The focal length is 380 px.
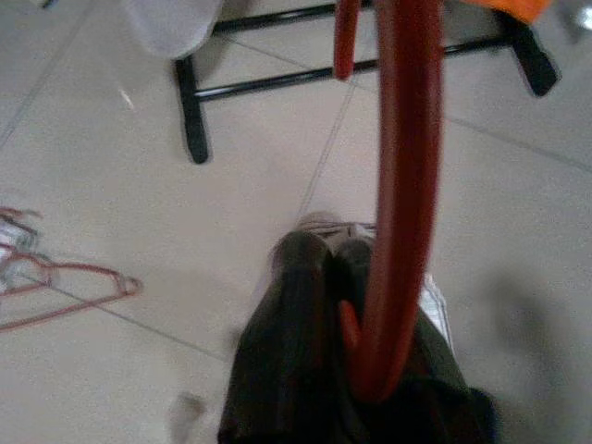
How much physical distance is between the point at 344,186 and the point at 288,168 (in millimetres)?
102

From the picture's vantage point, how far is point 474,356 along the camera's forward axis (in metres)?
0.592

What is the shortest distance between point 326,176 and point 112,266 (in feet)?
1.292

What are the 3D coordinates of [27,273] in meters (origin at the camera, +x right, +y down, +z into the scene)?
(-0.458, 0.088, 0.631)

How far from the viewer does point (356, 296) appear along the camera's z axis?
0.067 metres

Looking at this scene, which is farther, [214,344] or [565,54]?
[565,54]

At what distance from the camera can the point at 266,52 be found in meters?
0.698

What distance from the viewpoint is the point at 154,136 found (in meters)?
0.671

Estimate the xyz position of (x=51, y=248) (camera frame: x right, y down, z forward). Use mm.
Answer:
(-424, 47, 641)

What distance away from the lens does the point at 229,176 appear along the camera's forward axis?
0.653 m

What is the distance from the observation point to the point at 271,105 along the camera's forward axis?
0.676 meters

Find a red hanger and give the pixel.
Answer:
(403, 186)

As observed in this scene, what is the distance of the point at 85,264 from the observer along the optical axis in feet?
2.079

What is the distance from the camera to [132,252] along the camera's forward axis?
63.4 cm

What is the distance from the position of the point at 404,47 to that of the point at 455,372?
50 mm

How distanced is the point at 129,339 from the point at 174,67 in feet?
1.605
